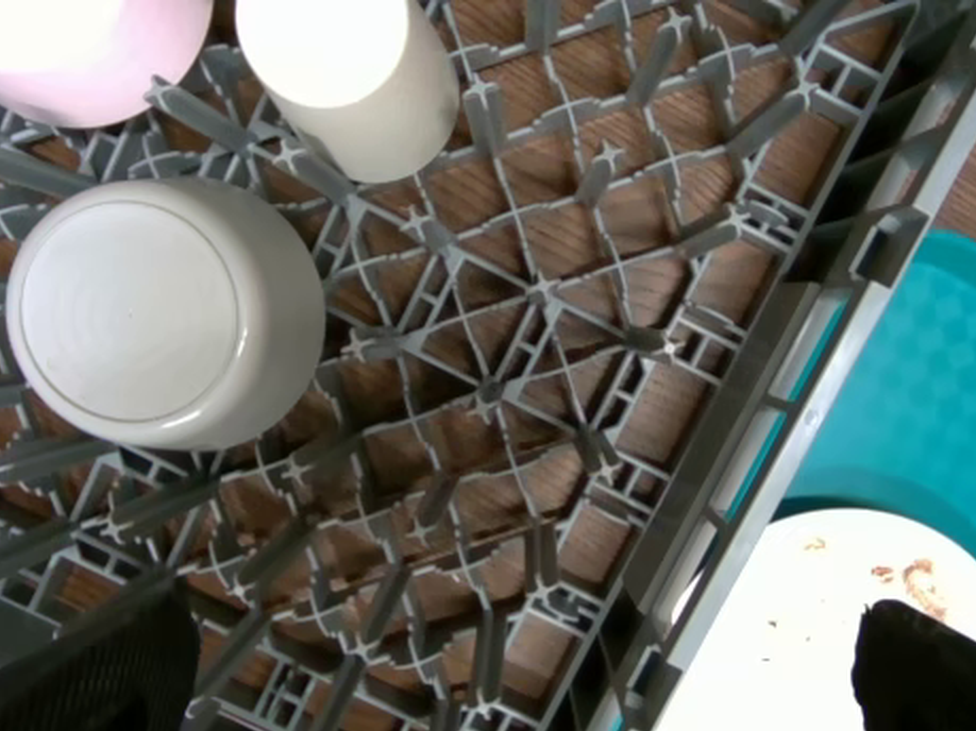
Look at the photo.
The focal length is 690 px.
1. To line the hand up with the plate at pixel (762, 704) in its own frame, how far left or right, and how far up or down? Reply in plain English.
The alignment correction needed for the plate at pixel (762, 704) in gripper coordinates is 121 mm right and 233 mm down.
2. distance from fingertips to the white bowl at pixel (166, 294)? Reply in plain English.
The gap from the gripper tips to the white bowl at pixel (166, 294) is around 214 mm.
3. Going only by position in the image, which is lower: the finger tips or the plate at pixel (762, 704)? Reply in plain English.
In the image, the plate at pixel (762, 704) appears lower than the finger tips.
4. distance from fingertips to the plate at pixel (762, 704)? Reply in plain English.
The gap from the gripper tips to the plate at pixel (762, 704) is around 316 mm.
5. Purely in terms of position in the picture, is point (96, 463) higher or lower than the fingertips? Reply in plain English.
In the picture, point (96, 463) appears higher than the fingertips.
